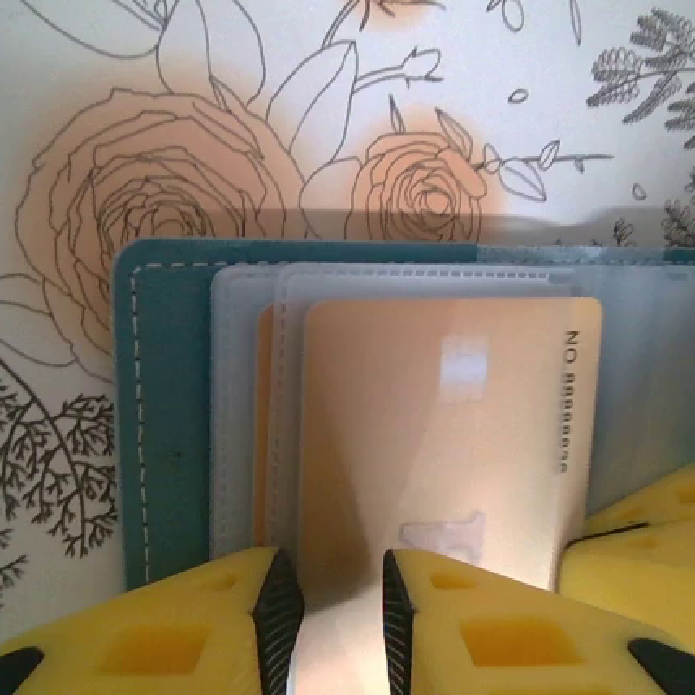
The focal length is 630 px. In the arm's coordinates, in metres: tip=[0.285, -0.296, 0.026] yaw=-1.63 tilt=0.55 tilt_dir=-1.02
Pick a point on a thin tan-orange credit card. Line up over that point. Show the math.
Thin tan-orange credit card: at (447, 426)
Going straight down, the gripper lands at: (331, 574)
Error right in the image ≈ 0.019 m
Error up in the image ≈ 0.020 m
Image right, in the arm's axes = (cos(yaw), sin(yaw)) = (cos(-1.63), sin(-1.63)) = (-0.059, -0.998)
Image up, in the arm's axes = (-sin(yaw), cos(yaw)) = (0.998, -0.059)
Move = error right × image right + error up × image up = 0.019 × (-0.059, -0.998) + 0.020 × (0.998, -0.059) = (0.019, -0.020) m
New position = tip + move = (0.285, -0.296) + (0.019, -0.020) = (0.304, -0.316) m
Distance to move = √(0.019² + (-0.020)²) = 0.028 m
Already lined up (within 0.02 m)? 0.028 ≥ 0.02, so no
